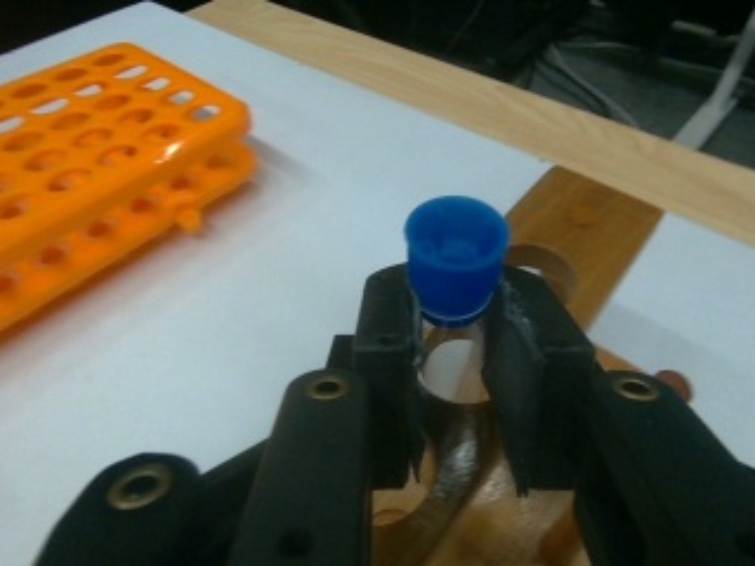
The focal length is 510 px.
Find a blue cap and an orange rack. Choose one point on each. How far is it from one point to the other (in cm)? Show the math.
Blue cap: at (454, 227), depth ≈ 7.2 cm
Orange rack: at (79, 159), depth ≈ 22.7 cm
Gap across the image ≈ 15.8 cm
Depth gap = 22.7 − 7.2 = 15.5 cm
Total distance = √(gap across the image² + depth gap²) = √(15.8² + 15.5²) = 22.1 cm
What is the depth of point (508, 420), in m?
0.081
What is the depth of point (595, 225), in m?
0.140
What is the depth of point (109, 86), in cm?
27.0
